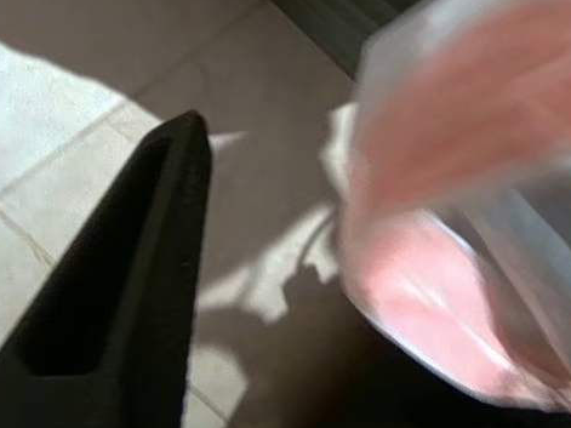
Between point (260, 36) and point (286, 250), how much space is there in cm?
14.4

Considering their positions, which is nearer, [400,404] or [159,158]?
[159,158]

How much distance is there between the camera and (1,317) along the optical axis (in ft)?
1.326

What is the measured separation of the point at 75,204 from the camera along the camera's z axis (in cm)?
38.9

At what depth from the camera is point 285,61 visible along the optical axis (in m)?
0.406

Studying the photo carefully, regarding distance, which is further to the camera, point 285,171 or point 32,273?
point 285,171

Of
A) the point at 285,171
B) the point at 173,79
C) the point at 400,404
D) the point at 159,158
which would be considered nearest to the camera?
the point at 159,158

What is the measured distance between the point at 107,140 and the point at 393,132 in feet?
0.896

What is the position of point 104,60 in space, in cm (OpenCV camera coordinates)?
(-7.9, -6.8, 35.4)

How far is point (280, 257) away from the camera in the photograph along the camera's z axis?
482mm

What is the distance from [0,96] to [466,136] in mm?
269

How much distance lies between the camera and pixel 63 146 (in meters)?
0.367

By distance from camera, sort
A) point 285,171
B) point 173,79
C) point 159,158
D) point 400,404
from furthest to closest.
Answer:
point 400,404
point 285,171
point 173,79
point 159,158

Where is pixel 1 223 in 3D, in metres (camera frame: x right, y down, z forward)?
(-0.128, 0.004, 0.374)

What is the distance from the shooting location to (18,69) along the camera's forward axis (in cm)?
33.6

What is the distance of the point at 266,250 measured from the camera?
472 millimetres

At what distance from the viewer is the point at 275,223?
46.7 centimetres

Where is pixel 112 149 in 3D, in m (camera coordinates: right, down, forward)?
(-0.081, -0.031, 0.382)

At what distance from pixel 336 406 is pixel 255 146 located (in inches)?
8.92

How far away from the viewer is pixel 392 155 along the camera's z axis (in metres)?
0.124

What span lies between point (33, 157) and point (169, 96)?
0.220 ft

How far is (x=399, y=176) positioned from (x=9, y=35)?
0.249 metres

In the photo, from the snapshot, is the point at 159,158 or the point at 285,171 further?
the point at 285,171
